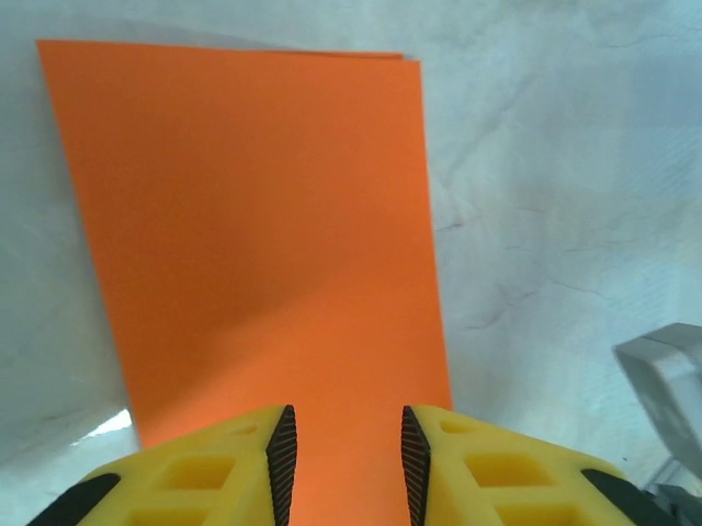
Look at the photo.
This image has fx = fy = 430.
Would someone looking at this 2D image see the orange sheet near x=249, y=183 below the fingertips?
No.
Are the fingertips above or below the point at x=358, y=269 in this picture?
In the picture, the fingertips are below the point at x=358, y=269.
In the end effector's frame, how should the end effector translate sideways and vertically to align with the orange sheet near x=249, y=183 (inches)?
It's 0.9 in to the left and 1.7 in up in the gripper's frame.
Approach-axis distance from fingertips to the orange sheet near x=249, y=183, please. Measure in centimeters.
Looks like 3.6 cm.
